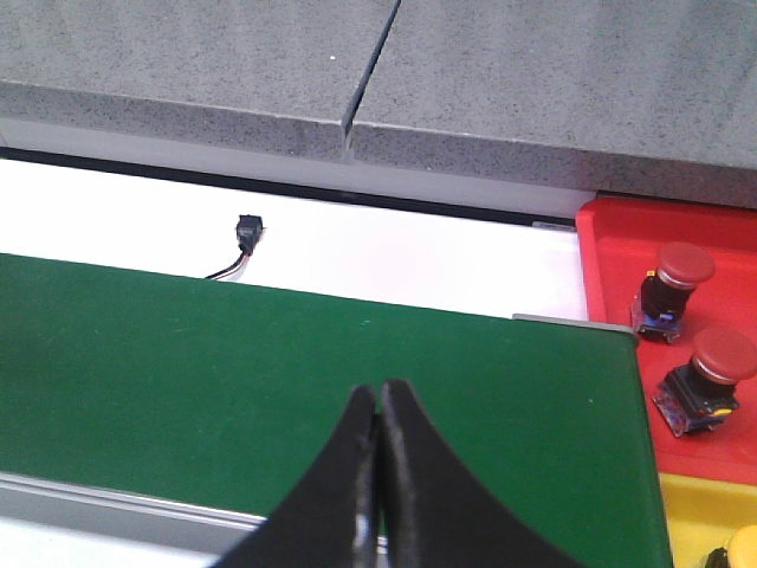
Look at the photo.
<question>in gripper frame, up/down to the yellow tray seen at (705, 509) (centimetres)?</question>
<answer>down: 18.6</answer>
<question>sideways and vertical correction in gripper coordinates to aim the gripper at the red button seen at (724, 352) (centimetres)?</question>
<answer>right: 20.5 and down: 9.9</answer>
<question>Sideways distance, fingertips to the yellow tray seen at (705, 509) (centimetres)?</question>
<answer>right: 19.4</answer>
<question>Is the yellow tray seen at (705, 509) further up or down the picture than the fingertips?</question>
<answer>down</answer>
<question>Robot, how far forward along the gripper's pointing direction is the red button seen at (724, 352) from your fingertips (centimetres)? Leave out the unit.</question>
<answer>21.7</answer>
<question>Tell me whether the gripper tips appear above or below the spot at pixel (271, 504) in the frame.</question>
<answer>above</answer>
